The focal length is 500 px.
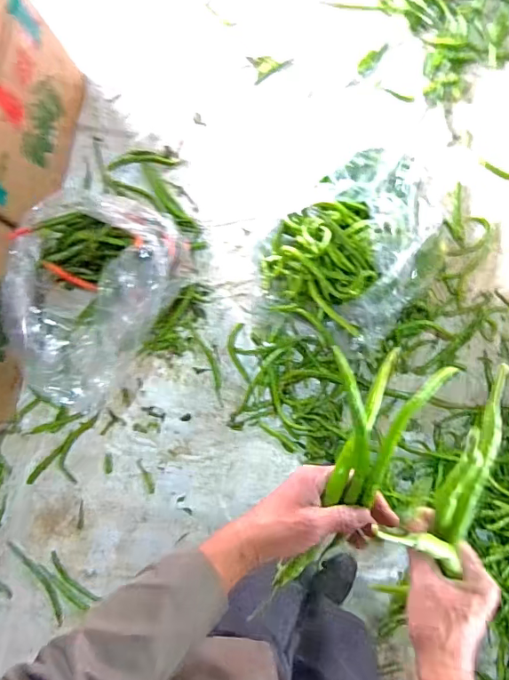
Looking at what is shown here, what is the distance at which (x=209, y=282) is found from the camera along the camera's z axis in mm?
1410

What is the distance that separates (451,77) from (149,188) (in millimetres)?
892

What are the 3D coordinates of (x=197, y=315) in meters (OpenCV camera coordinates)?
(-0.150, -0.065, 1.389)

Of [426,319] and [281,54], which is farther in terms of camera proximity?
[281,54]

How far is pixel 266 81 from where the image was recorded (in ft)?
4.74

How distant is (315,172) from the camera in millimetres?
1378

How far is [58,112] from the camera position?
142.5 cm

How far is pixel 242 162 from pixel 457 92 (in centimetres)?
61.8

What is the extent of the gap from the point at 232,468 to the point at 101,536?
0.41 meters

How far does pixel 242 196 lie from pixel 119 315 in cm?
48.0

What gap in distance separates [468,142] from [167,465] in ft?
3.96

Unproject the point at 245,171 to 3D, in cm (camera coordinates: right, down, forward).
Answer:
(-1.9, -47.2, 143.6)

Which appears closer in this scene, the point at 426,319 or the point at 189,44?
the point at 426,319

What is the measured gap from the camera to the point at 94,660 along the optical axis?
0.40 m

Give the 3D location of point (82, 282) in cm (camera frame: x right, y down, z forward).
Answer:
(-47.6, -15.8, 145.6)

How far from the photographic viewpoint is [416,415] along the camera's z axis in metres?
1.28

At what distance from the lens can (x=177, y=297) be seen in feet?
4.37

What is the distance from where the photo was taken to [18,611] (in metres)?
1.38

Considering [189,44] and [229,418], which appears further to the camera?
[189,44]

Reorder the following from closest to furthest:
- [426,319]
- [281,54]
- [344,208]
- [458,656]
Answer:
[458,656] < [344,208] < [426,319] < [281,54]

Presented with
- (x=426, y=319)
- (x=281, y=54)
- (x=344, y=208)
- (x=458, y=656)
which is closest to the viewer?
(x=458, y=656)

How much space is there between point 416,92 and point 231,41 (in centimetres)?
54.5

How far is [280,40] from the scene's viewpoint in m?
1.46
